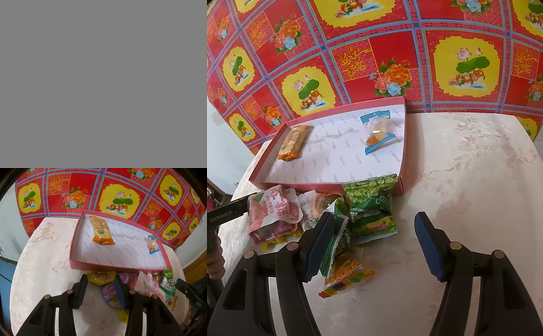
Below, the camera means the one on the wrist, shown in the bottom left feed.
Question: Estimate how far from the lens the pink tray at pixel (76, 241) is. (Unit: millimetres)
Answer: 162 mm

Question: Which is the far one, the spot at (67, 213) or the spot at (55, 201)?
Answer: The spot at (67, 213)

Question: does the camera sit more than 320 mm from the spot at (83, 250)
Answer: No

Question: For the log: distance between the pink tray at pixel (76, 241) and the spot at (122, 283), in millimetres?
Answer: 123 mm

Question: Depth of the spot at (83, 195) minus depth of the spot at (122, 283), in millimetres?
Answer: 70 mm

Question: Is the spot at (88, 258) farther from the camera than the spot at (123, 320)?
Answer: Yes

